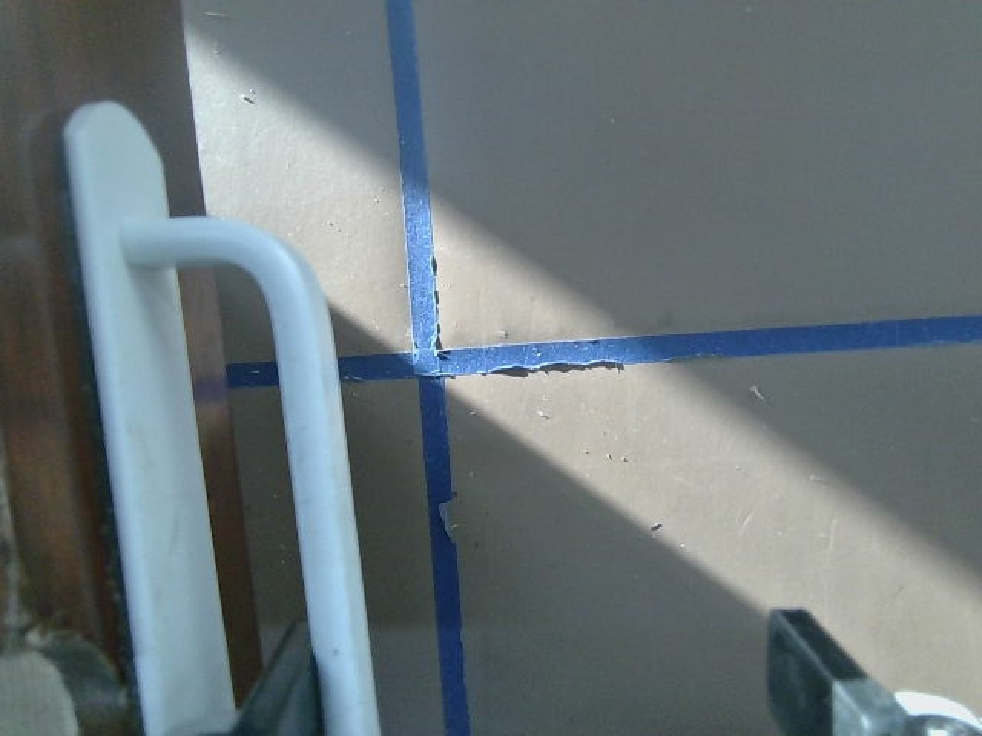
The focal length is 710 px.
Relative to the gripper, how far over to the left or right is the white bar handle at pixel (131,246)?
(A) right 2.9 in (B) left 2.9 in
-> B
